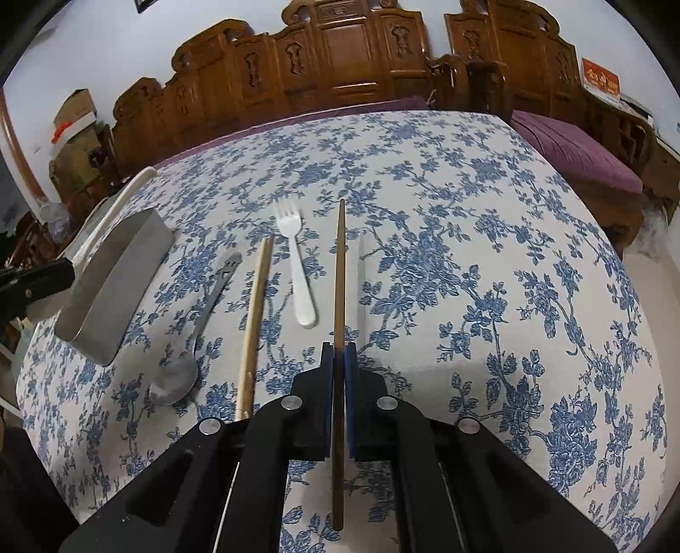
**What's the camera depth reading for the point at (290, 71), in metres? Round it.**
0.89 m.

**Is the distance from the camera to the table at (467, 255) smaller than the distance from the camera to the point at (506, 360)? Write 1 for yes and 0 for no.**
0

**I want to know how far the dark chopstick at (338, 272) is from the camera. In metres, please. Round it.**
0.16 m.

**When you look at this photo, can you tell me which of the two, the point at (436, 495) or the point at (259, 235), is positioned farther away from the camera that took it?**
The point at (259, 235).

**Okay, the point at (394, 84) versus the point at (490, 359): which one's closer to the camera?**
The point at (490, 359).

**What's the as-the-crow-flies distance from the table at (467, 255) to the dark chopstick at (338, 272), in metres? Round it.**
0.11 m.

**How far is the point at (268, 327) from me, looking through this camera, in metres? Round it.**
0.19 m.

